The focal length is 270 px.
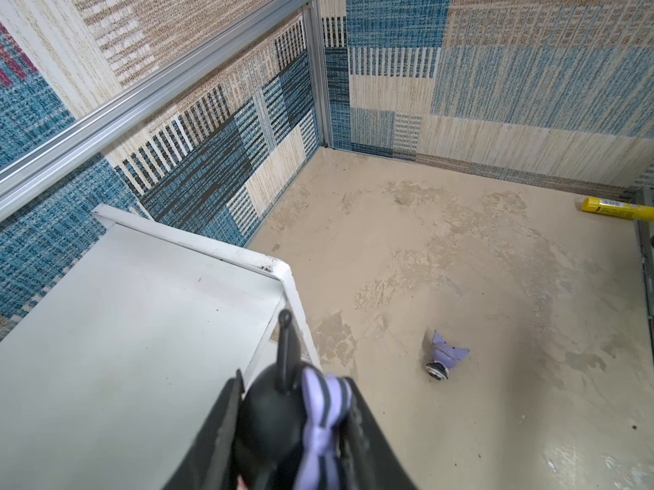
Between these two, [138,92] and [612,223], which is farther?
[612,223]

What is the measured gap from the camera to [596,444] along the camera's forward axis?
0.41 m

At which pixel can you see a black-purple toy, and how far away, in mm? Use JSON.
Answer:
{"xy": [287, 420], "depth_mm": 75}

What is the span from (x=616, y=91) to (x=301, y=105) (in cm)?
62.5

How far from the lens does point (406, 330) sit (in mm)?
513

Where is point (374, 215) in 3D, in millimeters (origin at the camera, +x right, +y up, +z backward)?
(107, 67, -674)

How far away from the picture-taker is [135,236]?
23.7 centimetres

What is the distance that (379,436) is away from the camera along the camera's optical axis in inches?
2.77

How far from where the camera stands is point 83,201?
0.34 metres

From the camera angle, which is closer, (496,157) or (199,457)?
(199,457)

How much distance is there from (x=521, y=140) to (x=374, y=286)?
0.47 meters

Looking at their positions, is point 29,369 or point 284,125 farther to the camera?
point 284,125

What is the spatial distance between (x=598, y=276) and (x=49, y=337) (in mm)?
766

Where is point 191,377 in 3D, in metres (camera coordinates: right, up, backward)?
(-0.084, -0.076, -0.162)

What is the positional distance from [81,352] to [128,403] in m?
0.06

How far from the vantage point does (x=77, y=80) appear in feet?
0.96

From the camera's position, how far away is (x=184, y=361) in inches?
6.63

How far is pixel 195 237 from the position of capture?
0.640 ft
